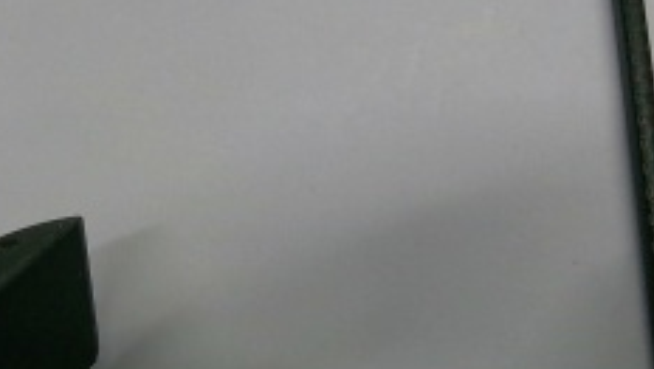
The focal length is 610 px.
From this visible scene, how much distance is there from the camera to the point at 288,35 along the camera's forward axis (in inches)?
5.19

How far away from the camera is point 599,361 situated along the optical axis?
9.9 centimetres

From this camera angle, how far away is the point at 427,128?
11.9 centimetres

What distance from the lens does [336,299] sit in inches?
4.20

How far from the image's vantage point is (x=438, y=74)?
0.12 metres

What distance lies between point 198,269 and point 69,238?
34 millimetres

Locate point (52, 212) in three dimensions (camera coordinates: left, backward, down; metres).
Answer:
(0.053, -0.119, 0.005)

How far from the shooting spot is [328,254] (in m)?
0.11

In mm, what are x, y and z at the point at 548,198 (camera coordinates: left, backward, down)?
(-40, -111, 3)

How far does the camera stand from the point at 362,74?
126 mm

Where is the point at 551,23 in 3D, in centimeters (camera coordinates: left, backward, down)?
(-4.7, -12.8, -3.4)

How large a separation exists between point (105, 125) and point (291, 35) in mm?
43

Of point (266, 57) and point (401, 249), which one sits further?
point (266, 57)

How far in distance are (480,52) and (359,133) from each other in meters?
0.03

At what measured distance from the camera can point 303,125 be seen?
122 mm

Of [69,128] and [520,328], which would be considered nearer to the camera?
[520,328]

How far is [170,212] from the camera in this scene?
11.7 cm

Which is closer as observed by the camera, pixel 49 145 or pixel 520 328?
pixel 520 328

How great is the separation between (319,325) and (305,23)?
0.07 meters

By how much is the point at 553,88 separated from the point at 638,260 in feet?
0.12
